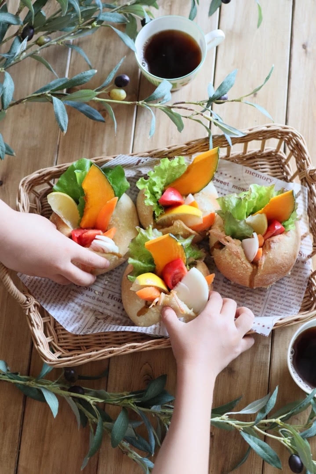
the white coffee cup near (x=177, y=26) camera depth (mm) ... 839
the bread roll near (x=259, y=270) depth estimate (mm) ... 781
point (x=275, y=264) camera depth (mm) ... 780
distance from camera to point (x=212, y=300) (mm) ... 760
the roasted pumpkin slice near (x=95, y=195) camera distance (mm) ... 799
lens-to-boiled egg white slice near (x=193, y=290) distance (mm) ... 766
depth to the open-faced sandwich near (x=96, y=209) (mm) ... 804
